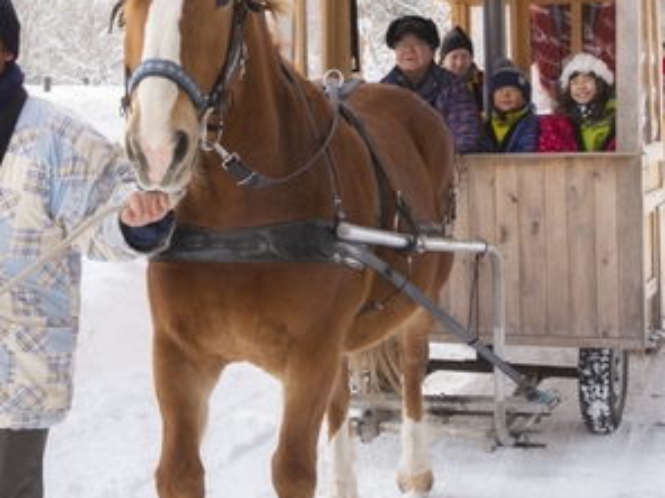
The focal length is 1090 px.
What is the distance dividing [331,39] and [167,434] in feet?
12.0

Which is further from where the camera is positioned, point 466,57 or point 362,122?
point 466,57

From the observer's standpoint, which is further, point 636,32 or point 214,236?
point 636,32

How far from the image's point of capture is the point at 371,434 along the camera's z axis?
532 centimetres

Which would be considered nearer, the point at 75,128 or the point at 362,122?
the point at 75,128

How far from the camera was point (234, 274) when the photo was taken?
3.07 metres

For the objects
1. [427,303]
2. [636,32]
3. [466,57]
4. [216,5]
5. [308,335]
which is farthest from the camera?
[466,57]

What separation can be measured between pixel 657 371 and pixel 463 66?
2.26 metres

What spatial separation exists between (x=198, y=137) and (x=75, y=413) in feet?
10.2

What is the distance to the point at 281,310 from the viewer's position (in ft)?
10.3

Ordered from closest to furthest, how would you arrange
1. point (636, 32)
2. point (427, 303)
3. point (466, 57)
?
point (427, 303), point (636, 32), point (466, 57)

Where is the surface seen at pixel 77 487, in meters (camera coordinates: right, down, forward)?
(-1.03, 0.96, 4.50)

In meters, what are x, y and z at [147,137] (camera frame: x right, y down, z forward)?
(-0.41, -0.24, 2.37)

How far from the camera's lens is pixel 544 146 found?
558cm

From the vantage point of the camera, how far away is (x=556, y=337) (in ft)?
17.8

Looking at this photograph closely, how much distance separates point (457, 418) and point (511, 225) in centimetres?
99

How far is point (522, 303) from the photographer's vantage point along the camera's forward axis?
5504mm

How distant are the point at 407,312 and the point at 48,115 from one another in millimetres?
1847

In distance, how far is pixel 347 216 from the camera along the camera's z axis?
11.4ft

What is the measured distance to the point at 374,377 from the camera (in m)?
5.43

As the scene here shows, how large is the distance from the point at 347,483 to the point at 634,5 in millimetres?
2697

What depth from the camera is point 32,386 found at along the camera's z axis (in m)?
2.78

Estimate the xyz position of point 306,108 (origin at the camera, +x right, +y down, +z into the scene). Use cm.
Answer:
(-8, -44, 336)
